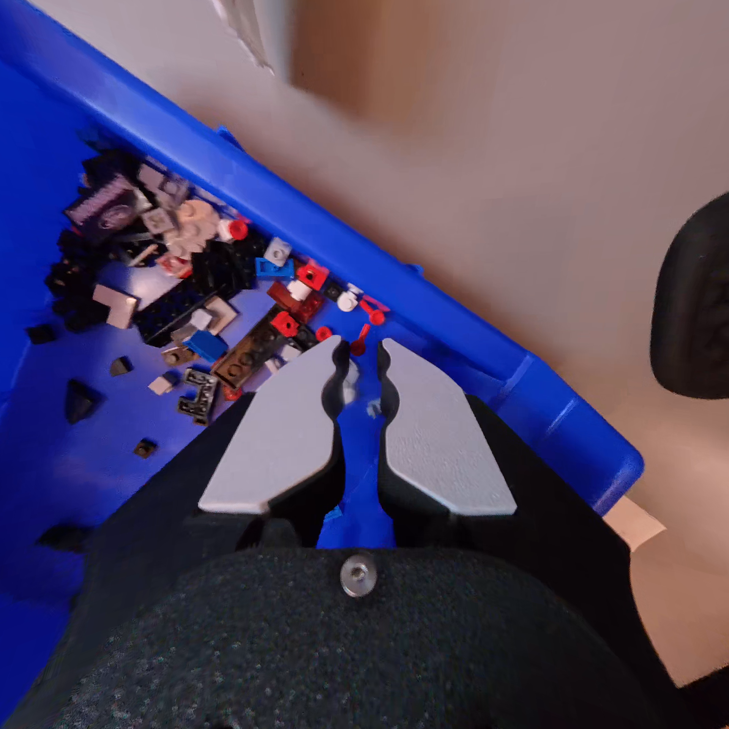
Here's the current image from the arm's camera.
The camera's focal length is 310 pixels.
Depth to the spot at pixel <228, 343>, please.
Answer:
15.6 centimetres.
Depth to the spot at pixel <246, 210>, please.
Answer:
9.8 centimetres.
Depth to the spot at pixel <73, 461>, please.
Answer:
16.4 centimetres.
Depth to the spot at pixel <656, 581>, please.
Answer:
26.6 centimetres.
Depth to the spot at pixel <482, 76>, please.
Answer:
13.8 centimetres.
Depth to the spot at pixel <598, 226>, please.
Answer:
16.7 centimetres.
